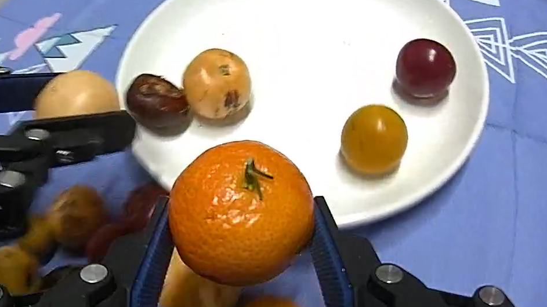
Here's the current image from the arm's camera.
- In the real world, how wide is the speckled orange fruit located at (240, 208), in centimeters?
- 4.1 centimeters
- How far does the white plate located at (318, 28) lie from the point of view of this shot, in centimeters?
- 28.5 centimeters
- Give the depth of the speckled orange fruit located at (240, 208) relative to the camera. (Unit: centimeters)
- 9.3 centimeters
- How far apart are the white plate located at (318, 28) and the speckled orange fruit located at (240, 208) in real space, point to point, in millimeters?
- 226 millimeters
